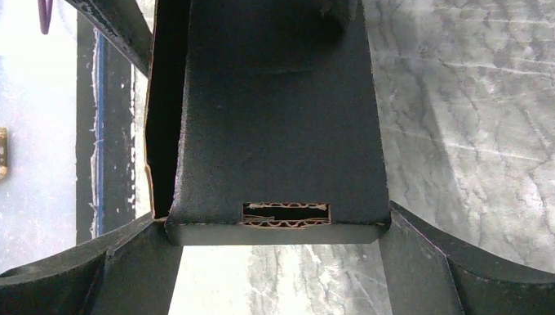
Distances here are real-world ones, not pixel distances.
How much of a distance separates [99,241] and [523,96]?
15.9cm

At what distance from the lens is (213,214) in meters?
0.12

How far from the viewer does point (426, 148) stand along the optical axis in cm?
15.8

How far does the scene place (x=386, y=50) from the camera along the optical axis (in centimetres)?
17.4

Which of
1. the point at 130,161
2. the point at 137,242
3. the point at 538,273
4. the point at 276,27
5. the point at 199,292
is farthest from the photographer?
the point at 130,161

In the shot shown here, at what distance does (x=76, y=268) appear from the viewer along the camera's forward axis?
8.0 cm

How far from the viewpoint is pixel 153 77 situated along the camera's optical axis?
13.7 centimetres

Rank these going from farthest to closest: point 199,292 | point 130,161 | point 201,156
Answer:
point 130,161 → point 199,292 → point 201,156

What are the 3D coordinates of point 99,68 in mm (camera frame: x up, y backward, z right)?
(92, -377, -184)

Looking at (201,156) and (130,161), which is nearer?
(201,156)

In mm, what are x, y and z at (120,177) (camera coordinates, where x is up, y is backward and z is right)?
(-19, -341, -147)

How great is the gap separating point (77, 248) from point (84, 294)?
2.6cm

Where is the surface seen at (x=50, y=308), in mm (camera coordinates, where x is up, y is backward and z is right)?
(-28, -66, -41)

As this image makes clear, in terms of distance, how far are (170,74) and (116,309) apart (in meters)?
0.09

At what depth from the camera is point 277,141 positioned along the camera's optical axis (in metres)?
0.13

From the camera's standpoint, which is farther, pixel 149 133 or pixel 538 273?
pixel 149 133

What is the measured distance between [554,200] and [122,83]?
1.149 feet

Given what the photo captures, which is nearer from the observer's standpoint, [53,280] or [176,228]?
[53,280]

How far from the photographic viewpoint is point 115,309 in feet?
0.29

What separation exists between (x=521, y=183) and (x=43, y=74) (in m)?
0.56

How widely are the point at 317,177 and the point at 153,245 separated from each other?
0.192 ft

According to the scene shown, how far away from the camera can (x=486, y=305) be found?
6.0cm

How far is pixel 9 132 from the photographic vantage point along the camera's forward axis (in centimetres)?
58.6
